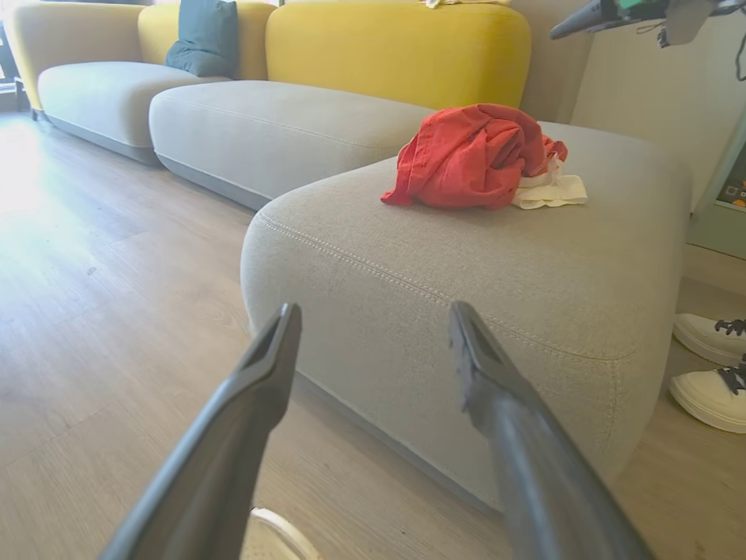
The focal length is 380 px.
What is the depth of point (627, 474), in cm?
60.9
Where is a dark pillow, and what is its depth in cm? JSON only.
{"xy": [203, 53], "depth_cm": 169.2}
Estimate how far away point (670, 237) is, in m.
0.559
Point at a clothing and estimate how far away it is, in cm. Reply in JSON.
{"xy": [479, 146], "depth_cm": 45.0}
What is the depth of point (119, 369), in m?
0.713
